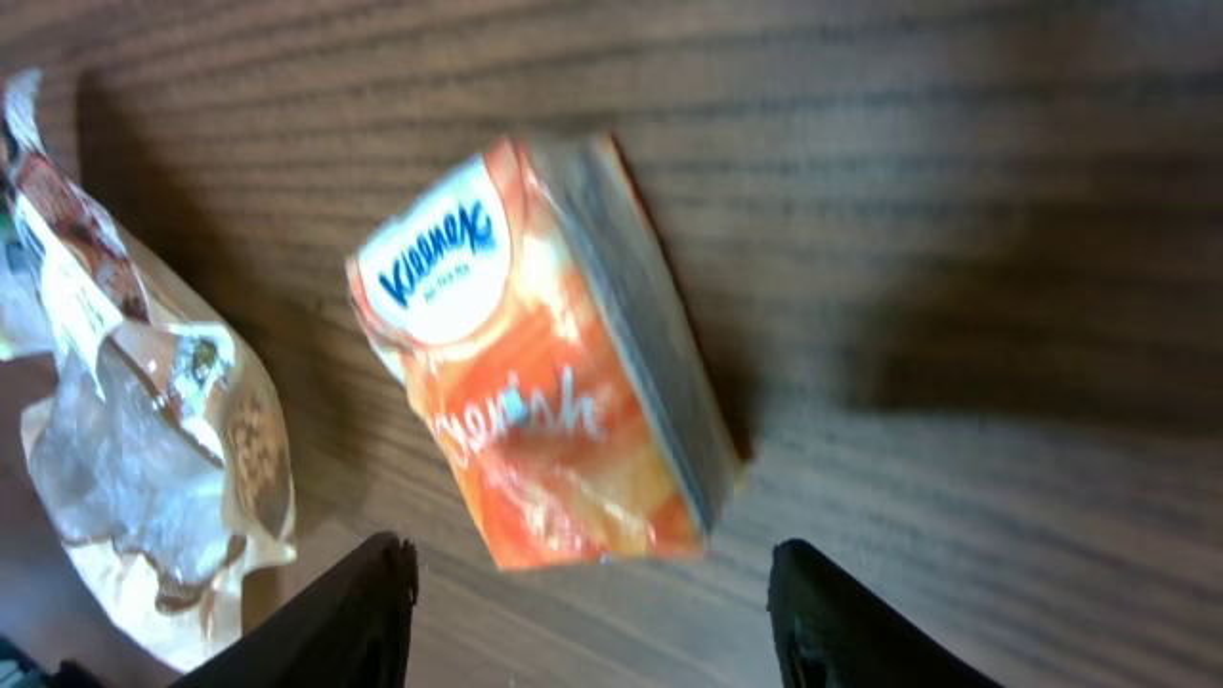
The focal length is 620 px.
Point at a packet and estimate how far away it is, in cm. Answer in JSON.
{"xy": [516, 299], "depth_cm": 10.1}
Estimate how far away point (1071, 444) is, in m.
0.096
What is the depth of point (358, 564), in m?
0.077
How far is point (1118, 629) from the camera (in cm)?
10.3
